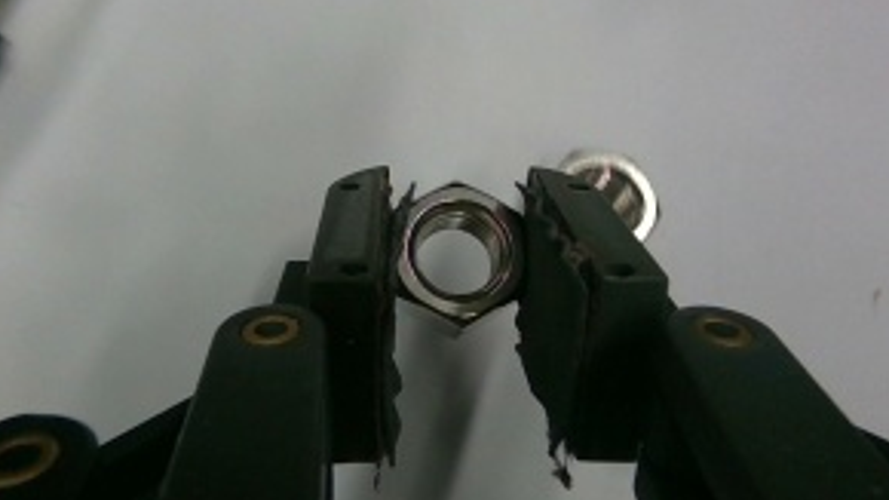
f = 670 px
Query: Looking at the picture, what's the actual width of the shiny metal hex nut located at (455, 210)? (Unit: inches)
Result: 0.8 inches
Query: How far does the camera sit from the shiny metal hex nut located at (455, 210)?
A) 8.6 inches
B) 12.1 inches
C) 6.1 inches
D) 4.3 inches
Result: D) 4.3 inches
